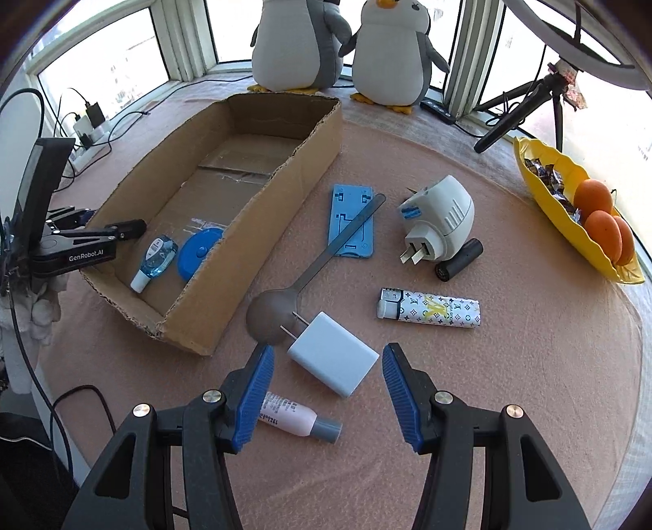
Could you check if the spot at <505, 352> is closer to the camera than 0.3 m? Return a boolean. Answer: true
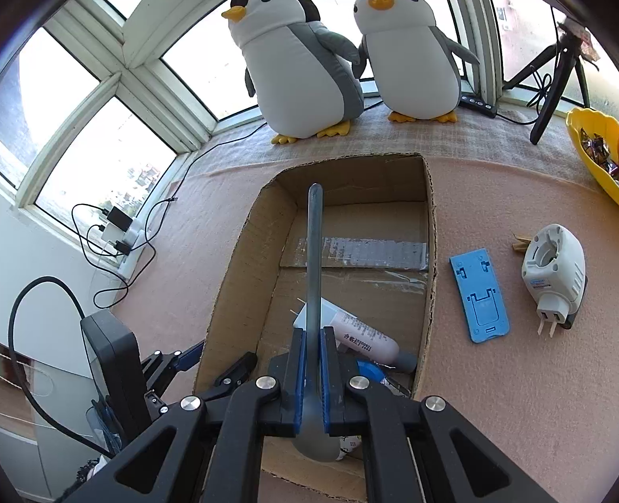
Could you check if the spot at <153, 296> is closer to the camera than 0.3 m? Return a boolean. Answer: false
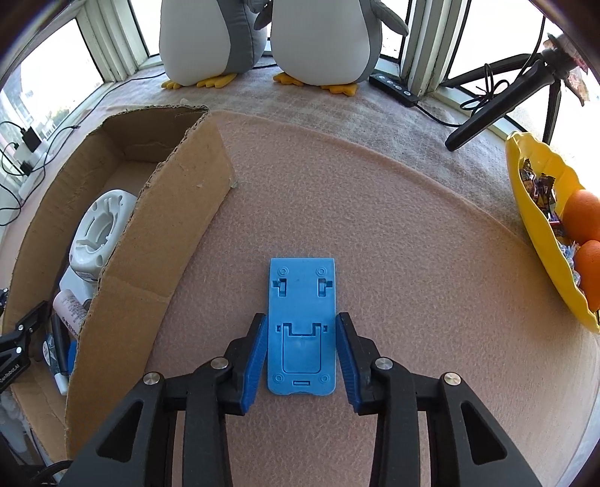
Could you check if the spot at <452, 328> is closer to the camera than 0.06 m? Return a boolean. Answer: false
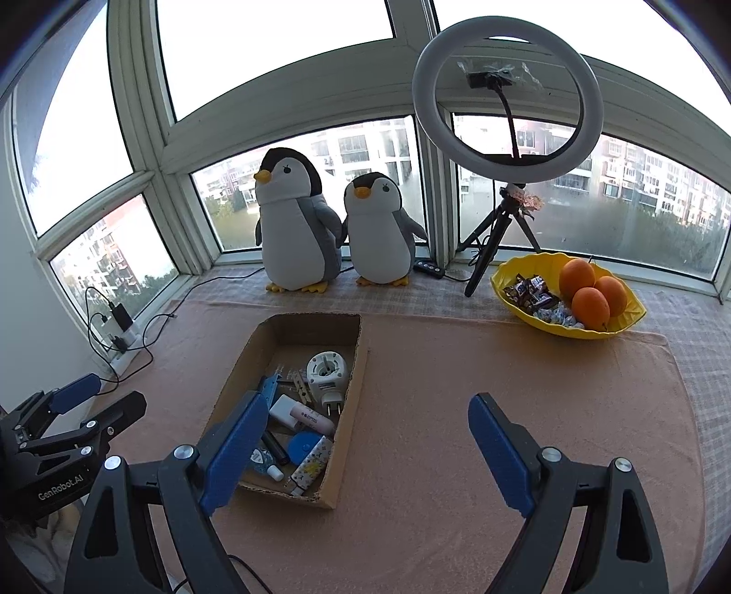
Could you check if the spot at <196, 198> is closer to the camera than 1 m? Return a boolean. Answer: true
